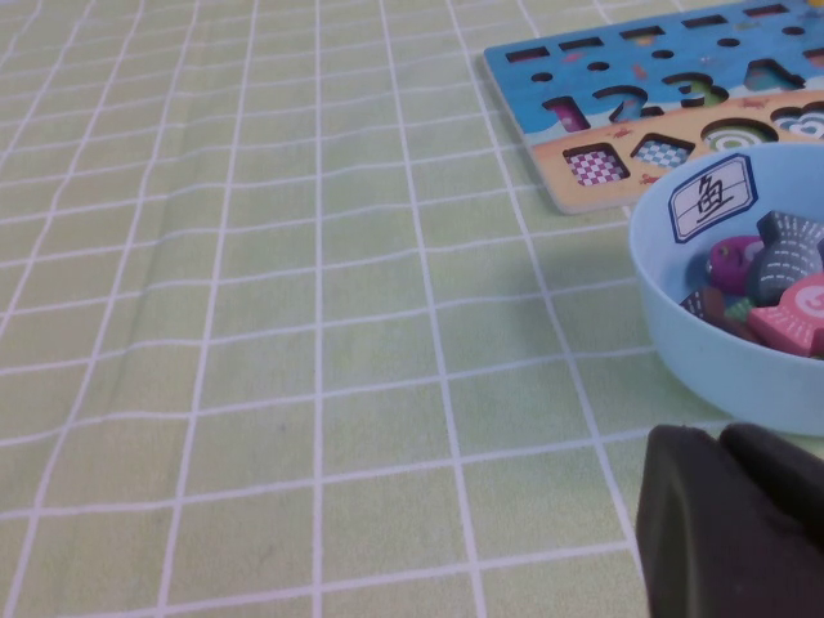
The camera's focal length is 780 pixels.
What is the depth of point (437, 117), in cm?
44.7
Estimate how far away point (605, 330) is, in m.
0.30
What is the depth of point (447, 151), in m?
0.42
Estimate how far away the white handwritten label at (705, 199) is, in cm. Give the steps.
Physical size ≈ 3.6 cm
Opposite edges: (671, 218), (752, 175)
Apparent size = sqrt((752 - 671)^2 + (218 - 175)^2) = 92 px
Depth = focal length * physical size / apparent size = 780 * 3.6 / 92 = 30.5 cm
